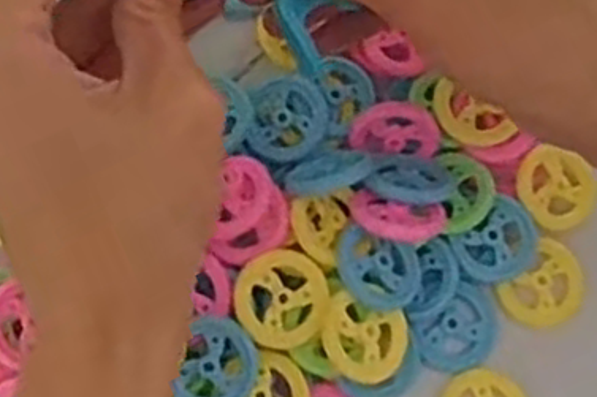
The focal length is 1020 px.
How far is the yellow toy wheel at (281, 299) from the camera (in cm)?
31.8
